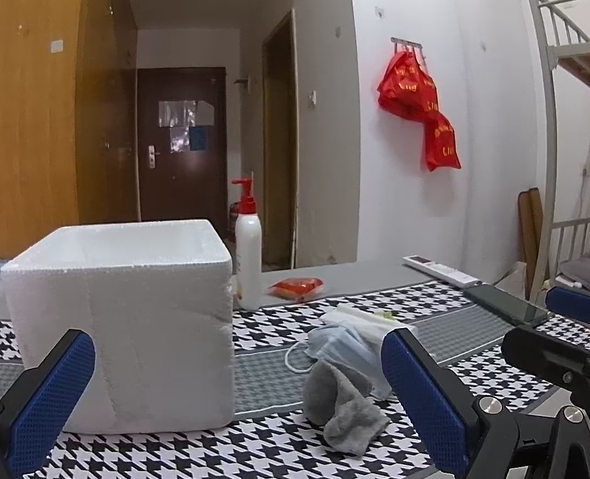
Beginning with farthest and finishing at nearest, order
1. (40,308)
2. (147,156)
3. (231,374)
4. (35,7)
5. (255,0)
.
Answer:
(147,156), (255,0), (35,7), (231,374), (40,308)

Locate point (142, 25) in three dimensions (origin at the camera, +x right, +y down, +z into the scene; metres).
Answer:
(-1.640, -2.466, 3.117)

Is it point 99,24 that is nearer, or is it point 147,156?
point 99,24

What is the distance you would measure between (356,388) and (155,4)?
3705 mm

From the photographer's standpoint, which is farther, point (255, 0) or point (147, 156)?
point (147, 156)

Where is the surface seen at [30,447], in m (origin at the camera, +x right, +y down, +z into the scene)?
(-0.061, 0.052, 0.054)

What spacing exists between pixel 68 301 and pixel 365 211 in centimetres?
152.3

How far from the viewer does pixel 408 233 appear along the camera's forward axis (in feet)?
5.75

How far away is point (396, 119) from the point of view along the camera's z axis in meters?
1.59

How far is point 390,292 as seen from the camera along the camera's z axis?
612 millimetres

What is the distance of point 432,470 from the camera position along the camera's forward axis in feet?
0.74

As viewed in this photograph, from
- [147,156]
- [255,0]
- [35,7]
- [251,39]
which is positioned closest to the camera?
[35,7]

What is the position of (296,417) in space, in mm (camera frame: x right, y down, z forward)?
(7, 169, 301)

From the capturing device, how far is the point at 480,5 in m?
1.67

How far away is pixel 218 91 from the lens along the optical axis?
3729 millimetres

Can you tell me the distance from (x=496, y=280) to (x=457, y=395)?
2504mm

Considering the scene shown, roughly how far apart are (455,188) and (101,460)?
6.512 feet

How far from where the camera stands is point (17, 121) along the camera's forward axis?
1.09 m

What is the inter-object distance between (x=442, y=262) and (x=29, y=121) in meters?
2.24

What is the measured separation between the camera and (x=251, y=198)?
0.52m

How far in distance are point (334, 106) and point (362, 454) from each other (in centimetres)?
175.8

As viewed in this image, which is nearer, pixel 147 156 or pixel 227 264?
pixel 227 264

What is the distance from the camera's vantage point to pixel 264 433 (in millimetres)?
276
